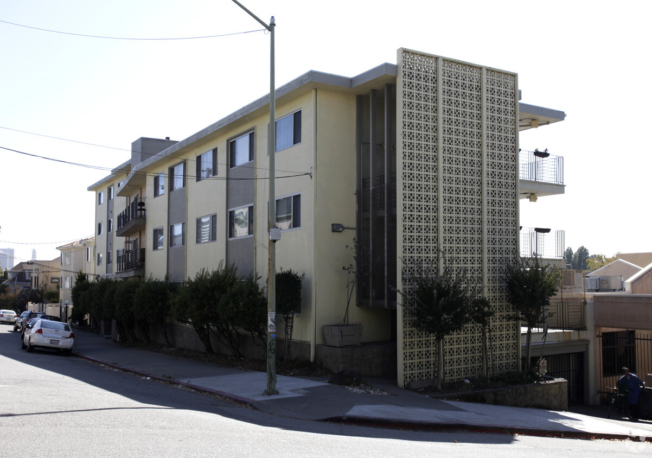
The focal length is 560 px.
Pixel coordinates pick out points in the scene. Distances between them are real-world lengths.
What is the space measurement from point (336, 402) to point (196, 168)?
49.9 ft

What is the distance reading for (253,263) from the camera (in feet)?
64.2

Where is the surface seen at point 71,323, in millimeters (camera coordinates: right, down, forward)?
(-21513, 7996, 47594)

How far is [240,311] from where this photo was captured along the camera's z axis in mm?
17422

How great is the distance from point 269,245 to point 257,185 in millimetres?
7321

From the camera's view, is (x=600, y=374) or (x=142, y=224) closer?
(x=600, y=374)

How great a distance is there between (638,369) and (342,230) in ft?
54.6

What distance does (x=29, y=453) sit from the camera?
6.59 m

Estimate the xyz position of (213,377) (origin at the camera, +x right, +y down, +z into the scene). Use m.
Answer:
(-3.13, 4.14, 15.68)

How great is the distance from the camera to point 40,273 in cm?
7956

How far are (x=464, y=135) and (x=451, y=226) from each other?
2.74 m

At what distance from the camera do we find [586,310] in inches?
864

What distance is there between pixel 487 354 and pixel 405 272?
12.7ft

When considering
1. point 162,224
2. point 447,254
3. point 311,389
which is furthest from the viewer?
point 162,224

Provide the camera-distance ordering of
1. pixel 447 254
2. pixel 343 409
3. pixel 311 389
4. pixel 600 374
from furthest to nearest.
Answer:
pixel 600 374 → pixel 447 254 → pixel 311 389 → pixel 343 409

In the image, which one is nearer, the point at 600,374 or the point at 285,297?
the point at 285,297

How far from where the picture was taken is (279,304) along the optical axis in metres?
16.1

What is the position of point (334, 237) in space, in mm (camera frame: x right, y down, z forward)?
(265, 265, 16703)

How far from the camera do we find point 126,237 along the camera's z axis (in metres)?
37.0

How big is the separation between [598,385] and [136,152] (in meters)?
27.8

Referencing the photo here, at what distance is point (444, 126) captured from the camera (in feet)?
52.5

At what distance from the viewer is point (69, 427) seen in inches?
324

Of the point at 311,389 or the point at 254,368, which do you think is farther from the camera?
the point at 254,368
